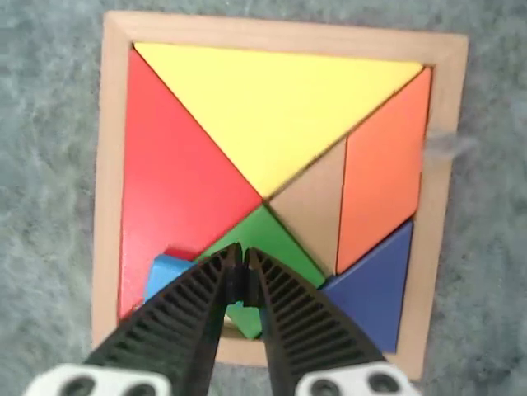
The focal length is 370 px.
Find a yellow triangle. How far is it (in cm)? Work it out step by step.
Position in the image: (272, 108)
Edges: (267, 197), (278, 52)
Apparent size = √((278 − 267)² + (197 − 52)²) = 145 px
True size ≈ 5.4 cm
Distance = focal length × true size ÷ apparent size = 370 × 5.4 ÷ 145 = 13.8 cm
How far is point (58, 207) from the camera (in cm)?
14.7
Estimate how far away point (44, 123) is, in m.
0.145
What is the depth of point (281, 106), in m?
0.138
